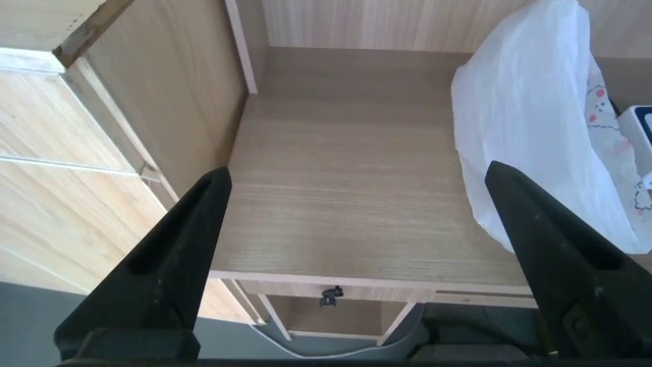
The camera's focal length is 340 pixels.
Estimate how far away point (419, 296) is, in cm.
48.7
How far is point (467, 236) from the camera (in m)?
0.421
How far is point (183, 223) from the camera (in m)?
0.098
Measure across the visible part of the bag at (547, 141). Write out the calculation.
Physical size ≈ 22.3 cm
Edges: (463, 170), (616, 118)
Size in pixels = √((616 - 463)² + (170 - 118)²) = 162 px
